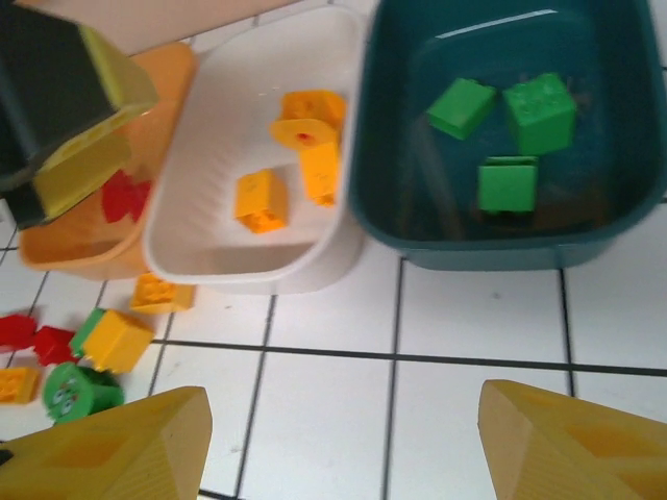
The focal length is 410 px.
<question>If someone slid the red brick at (x=123, y=197) farther out on the gripper's same side, would it move right or left as seen by the camera?</question>
<answer>left</answer>
<question>If the red brick at (x=123, y=197) switched sides relative to the gripper, would it end up on the camera's right?</question>
<answer>yes</answer>
